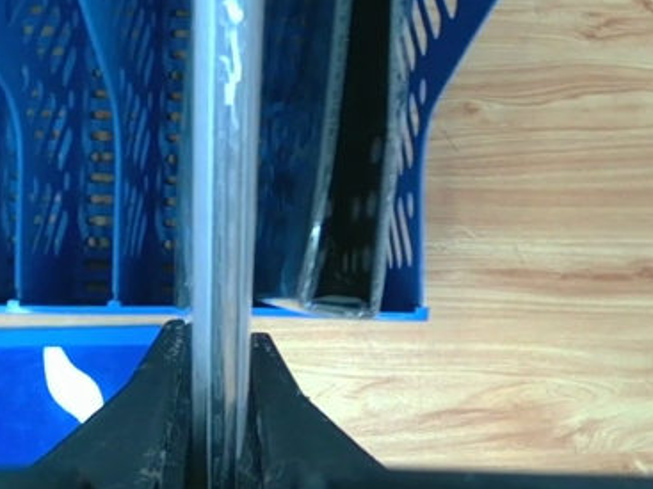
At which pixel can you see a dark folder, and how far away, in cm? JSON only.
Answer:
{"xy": [353, 184], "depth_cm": 20.7}

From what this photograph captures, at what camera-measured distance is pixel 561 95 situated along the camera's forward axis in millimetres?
544

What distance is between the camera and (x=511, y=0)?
54.4cm

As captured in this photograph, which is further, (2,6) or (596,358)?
(596,358)

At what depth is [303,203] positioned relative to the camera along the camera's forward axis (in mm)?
213

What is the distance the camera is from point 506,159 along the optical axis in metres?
0.537

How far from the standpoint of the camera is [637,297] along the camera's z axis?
21.31 inches

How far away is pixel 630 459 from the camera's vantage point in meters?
0.534

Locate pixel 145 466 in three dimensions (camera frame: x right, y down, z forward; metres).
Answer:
(-0.019, 0.023, 0.076)

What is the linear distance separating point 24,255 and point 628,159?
39.9 centimetres

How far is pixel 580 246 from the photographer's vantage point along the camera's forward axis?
21.23 inches

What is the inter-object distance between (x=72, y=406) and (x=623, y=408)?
367 millimetres

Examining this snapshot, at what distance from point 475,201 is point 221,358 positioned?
453 mm

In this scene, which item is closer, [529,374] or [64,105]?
[64,105]

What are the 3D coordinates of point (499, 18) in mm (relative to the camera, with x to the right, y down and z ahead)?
(115, -154, 542)

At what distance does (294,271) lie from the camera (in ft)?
0.684

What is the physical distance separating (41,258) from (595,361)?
365 mm

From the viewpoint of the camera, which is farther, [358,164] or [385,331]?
[385,331]

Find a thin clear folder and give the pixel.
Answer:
(221, 41)
